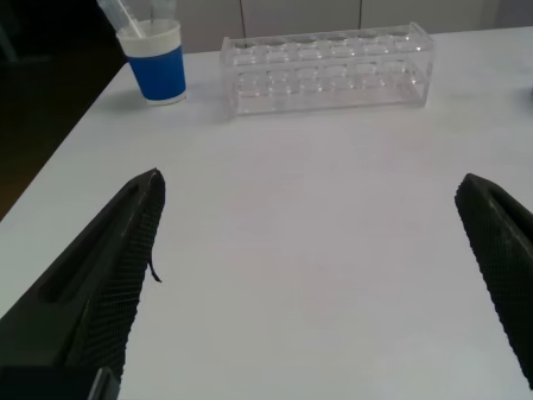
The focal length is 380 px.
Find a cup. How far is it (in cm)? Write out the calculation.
Location: (153, 51)
Endpoints: (147, 20), (155, 105)
Size in the image = √((155 − 147)² + (105 − 20)²) = 85 px
Physical size ≈ 11.0 cm
Distance from the camera = focal length × physical size ÷ size in the image = 380 × 11.0 ÷ 85 = 49.2 cm
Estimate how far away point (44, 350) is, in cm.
6.4
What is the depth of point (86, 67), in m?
2.773
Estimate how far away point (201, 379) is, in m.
0.230
